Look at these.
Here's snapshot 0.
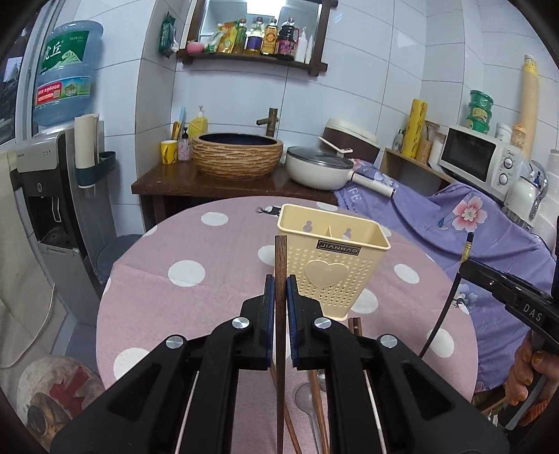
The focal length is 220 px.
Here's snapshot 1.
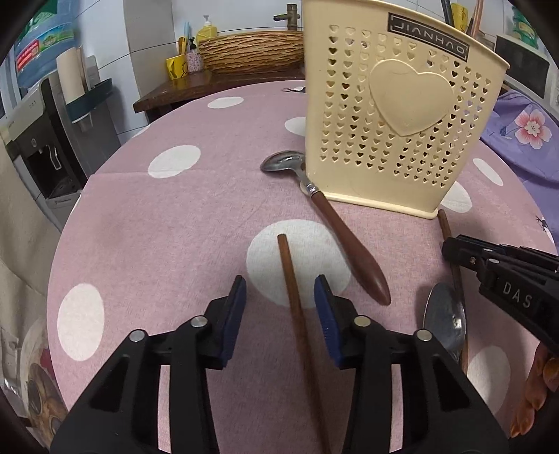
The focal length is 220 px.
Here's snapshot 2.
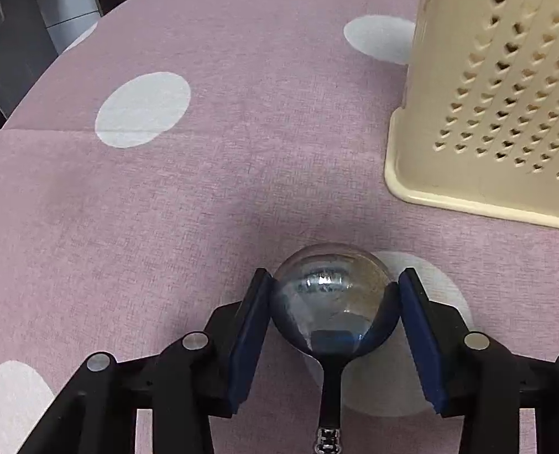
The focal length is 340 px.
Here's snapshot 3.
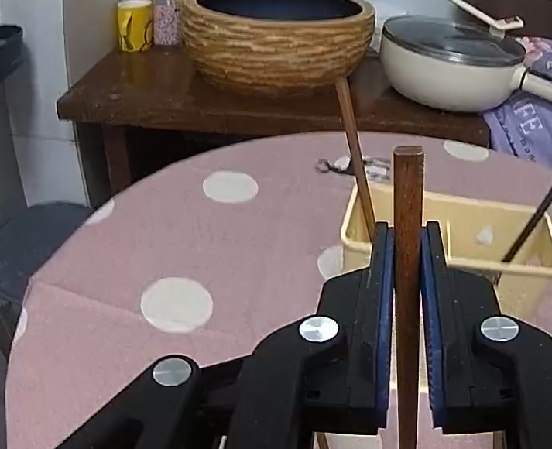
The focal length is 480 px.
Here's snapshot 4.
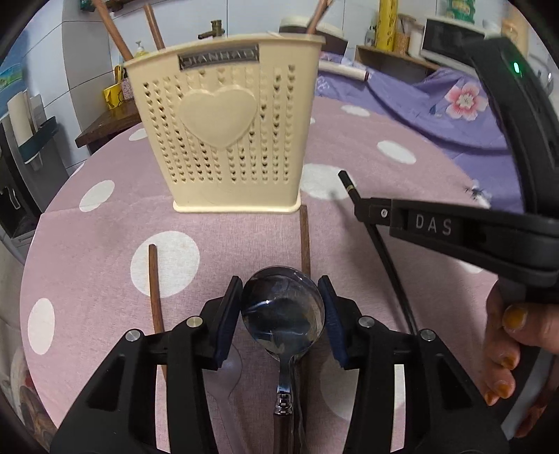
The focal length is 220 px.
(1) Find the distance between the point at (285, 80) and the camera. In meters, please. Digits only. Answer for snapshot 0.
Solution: 0.946
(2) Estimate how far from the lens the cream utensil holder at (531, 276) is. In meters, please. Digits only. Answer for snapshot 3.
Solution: 0.268
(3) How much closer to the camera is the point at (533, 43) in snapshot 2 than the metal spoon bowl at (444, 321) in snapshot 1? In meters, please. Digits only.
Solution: 0.025
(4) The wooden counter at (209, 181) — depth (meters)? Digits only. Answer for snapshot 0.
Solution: 0.758
